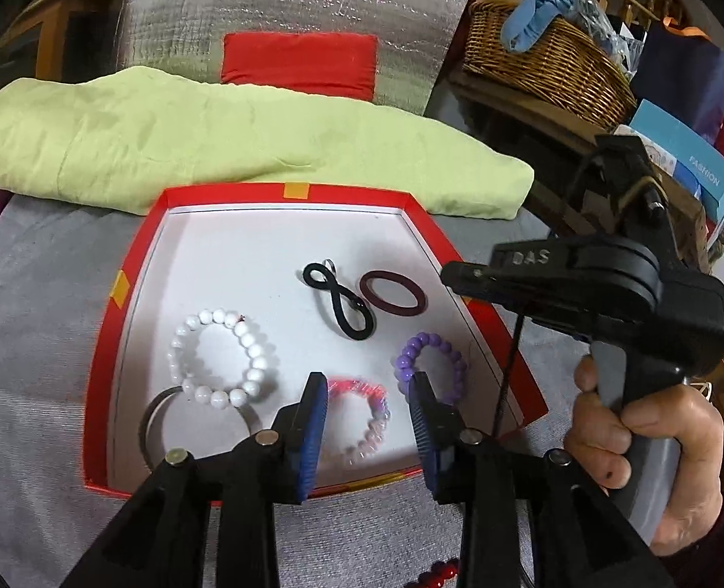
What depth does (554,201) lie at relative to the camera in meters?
0.707

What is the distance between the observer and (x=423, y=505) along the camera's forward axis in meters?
0.132

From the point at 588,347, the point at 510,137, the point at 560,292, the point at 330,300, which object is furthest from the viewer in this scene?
the point at 510,137

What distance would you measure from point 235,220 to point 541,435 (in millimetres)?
318

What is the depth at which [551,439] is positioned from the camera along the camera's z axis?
0.581ft

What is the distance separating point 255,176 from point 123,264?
16.6 cm

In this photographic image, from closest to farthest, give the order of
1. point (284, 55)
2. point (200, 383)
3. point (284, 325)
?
point (200, 383) → point (284, 325) → point (284, 55)

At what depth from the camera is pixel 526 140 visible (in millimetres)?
817

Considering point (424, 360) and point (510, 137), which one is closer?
point (424, 360)

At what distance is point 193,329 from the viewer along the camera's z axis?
168 millimetres

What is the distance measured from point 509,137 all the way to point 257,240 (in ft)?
3.325

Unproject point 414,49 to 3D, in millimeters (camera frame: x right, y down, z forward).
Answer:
(148, -713, 656)

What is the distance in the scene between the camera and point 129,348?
0.147 metres

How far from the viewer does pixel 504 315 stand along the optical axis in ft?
0.893

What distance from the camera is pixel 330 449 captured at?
0.467 ft

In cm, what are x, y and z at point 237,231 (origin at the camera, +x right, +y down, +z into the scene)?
(-11.1, -5.6, 25.0)

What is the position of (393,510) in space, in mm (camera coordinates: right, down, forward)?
(16, 112, 127)

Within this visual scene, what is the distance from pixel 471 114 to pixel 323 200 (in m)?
0.878

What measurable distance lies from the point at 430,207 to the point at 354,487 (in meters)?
0.328

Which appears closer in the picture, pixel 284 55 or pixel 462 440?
pixel 462 440

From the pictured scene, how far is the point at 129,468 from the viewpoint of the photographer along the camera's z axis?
0.326ft

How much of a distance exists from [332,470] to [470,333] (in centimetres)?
15.3

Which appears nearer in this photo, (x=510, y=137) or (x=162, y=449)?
(x=162, y=449)
